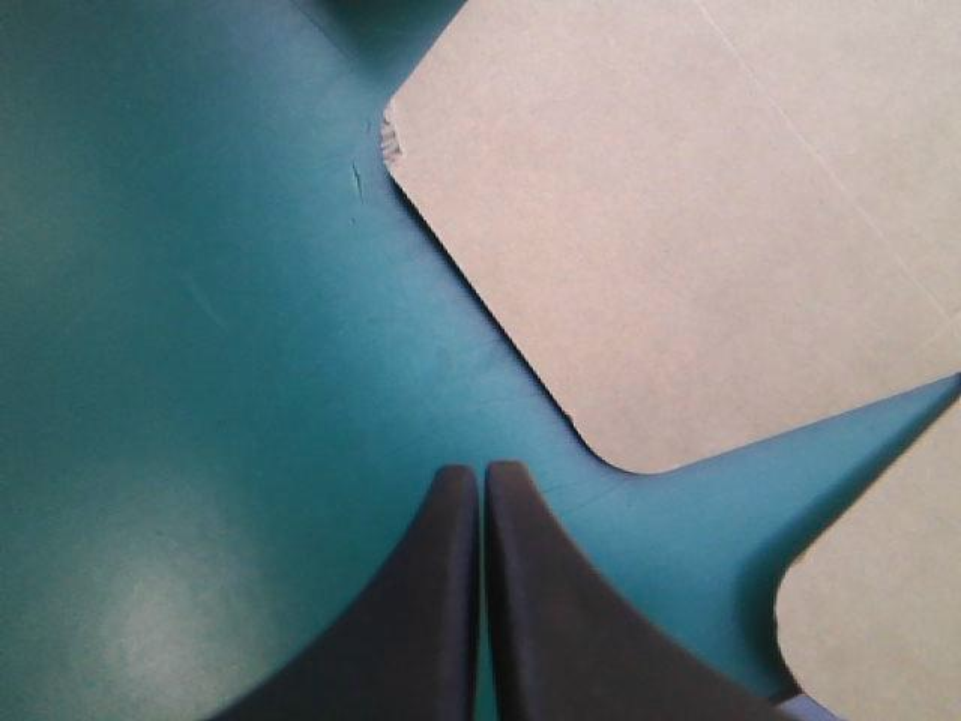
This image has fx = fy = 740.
**Question:** I'm trying to aim at the box at column 676, row 227 — tell me the sideways and up/down shift.
**Answer:** Right by 5.6 cm, then up by 2.3 cm

**Question:** How far into the scene is the box at column 676, row 227, counting from the camera?
**Answer:** 20.9 cm

